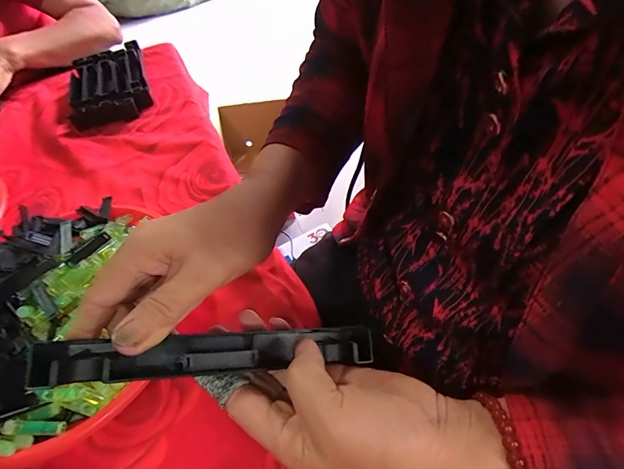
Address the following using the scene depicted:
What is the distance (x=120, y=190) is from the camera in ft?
1.570

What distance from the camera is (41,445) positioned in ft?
0.916

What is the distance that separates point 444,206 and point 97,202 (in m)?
0.432

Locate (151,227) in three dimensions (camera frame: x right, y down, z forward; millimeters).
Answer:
(-93, -4, 218)

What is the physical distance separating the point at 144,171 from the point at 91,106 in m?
0.173

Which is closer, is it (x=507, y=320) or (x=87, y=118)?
(x=507, y=320)

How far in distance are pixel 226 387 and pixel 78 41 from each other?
80.6 centimetres

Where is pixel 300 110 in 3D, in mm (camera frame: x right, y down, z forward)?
(-9, -101, 307)

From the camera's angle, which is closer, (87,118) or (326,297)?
(326,297)

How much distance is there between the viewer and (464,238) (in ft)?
0.763

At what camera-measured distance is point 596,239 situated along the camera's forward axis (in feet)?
0.477

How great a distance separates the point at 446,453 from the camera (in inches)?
7.44

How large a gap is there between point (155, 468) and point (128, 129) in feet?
1.543

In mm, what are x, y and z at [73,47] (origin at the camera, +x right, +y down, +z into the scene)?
(-466, -364, 733)

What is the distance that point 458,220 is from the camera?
0.751 ft

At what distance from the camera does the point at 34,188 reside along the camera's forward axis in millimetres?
503

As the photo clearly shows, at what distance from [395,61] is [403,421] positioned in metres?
0.181

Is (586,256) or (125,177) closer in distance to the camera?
(586,256)

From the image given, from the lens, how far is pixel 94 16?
2.526 ft

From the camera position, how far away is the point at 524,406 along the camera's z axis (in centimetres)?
21.3

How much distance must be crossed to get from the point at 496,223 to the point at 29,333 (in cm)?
37.1

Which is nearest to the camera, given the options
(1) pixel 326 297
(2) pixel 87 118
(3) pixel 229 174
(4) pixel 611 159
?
(4) pixel 611 159

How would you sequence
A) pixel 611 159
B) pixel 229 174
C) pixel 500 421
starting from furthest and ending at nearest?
pixel 229 174, pixel 500 421, pixel 611 159
